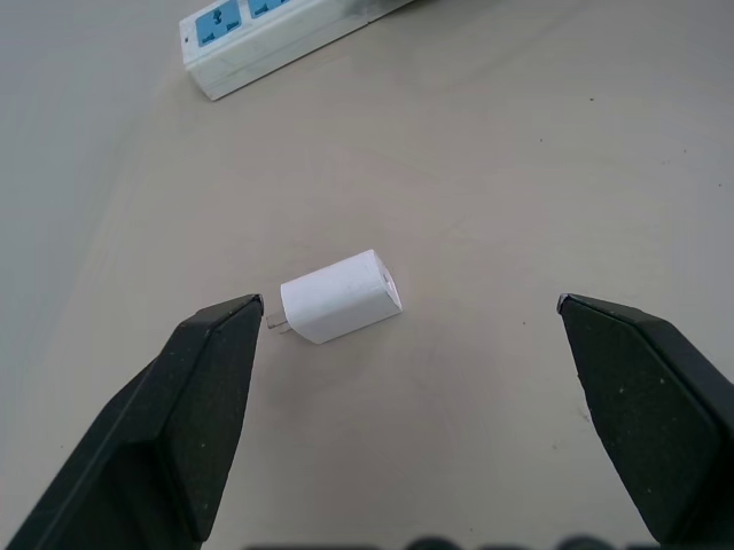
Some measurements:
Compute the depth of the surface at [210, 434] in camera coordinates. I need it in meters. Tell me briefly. 0.071 m from the camera.
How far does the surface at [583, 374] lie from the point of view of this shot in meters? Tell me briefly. That's 0.094 m.
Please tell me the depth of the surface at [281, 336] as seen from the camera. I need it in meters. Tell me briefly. About 0.218 m.
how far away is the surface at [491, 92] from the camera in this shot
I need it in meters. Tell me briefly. About 0.246 m from the camera.
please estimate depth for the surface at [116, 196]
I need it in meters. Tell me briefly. Roughly 0.308 m.
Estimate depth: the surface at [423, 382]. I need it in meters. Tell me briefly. The surface at [423, 382] sits about 0.187 m away.
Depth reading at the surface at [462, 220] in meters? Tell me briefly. Roughly 0.218 m from the viewpoint.
